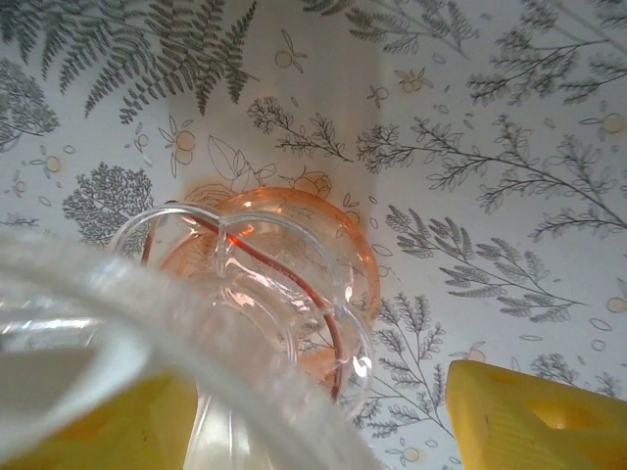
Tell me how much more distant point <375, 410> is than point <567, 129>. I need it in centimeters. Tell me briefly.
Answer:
Depth difference is 3.7 centimetres.
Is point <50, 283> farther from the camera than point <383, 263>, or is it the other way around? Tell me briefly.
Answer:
I think point <50, 283>.
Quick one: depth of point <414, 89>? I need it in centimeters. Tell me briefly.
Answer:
Roughly 18.6 centimetres.
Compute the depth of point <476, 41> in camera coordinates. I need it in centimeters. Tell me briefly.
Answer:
Approximately 17.9 centimetres.
